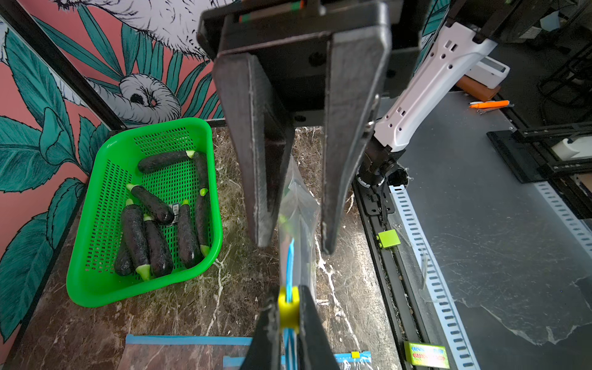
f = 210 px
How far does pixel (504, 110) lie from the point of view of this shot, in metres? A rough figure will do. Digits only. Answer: 0.67
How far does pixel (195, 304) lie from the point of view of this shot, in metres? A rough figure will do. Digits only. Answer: 0.42
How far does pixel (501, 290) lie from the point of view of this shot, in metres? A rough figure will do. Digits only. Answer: 0.42
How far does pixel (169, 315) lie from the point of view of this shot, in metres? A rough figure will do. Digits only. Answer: 0.41
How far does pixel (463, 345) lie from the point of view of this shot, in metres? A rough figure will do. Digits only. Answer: 0.37
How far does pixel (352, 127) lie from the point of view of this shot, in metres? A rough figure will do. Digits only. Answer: 0.08
